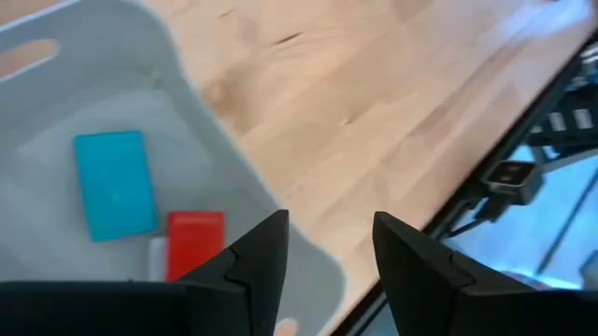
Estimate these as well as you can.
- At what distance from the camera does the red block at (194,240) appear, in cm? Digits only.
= 18.5
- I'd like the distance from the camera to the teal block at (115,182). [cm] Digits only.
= 17.6
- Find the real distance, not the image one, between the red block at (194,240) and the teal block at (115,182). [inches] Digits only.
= 2.3
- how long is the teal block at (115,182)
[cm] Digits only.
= 6.2
